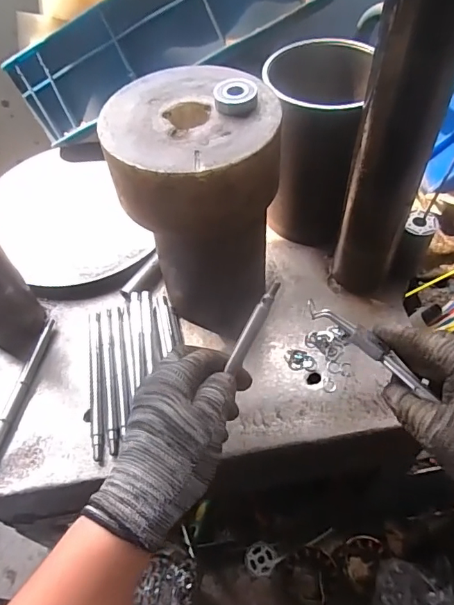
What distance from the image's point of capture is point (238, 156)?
0.343 meters

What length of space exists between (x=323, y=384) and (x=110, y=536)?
252 mm

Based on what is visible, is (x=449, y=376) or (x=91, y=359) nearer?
(x=449, y=376)

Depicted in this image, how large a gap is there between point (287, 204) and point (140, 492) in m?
0.368

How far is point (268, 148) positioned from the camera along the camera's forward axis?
0.356 meters

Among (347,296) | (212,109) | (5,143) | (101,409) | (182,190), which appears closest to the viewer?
(182,190)

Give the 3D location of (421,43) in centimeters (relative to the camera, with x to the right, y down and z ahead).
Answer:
(13.1, -17.5, 31.8)

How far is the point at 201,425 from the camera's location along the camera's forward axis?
1.032 ft

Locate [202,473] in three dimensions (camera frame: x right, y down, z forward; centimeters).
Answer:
(-1.6, 11.3, 31.0)

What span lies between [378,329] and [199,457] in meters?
0.162

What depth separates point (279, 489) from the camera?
796 millimetres

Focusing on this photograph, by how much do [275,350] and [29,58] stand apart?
0.482 meters

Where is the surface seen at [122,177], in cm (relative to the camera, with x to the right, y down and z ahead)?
(-8.1, -9.7, 36.6)

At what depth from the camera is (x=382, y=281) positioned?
528 mm

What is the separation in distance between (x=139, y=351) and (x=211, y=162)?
0.222 metres

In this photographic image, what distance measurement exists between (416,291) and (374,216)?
0.239m

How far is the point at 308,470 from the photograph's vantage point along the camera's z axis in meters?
0.799

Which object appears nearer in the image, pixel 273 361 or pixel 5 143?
pixel 273 361

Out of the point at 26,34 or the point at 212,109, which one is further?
the point at 26,34

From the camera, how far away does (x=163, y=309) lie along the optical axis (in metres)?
0.514

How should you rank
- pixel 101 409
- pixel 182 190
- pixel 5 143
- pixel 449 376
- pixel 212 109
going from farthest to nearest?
pixel 5 143
pixel 101 409
pixel 212 109
pixel 182 190
pixel 449 376

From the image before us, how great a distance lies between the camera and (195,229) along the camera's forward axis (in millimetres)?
384

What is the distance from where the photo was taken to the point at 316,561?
28.83 inches
